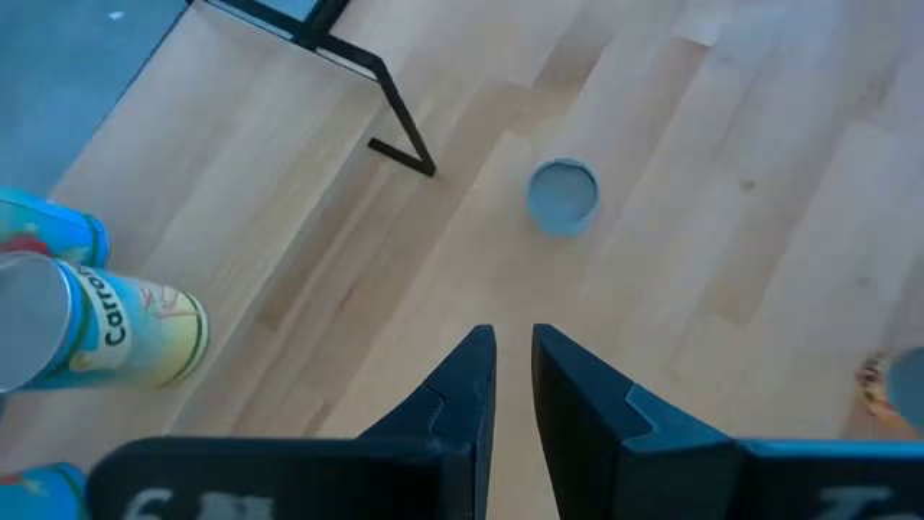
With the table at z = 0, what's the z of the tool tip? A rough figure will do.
The tool tip's height over the table is 13 inches.

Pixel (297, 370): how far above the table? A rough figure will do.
Pixel (297, 370) is 0 inches above the table.

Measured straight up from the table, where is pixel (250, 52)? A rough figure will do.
Relative to the table, the height of pixel (250, 52) is 6 inches.

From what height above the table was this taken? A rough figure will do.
The camera is 17 inches above the table.

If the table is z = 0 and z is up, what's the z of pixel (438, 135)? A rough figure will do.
Measured up from the table, pixel (438, 135) is at 0 inches.

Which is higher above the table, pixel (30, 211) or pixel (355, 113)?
Of pixel (30, 211) and pixel (355, 113), pixel (30, 211) is higher.

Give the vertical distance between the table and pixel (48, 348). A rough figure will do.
Relative to the table, the height of pixel (48, 348) is 10 inches.

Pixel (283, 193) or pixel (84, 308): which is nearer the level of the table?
The one that's lower is pixel (283, 193).

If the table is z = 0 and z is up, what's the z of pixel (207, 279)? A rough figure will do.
Measured up from the table, pixel (207, 279) is at 6 inches.

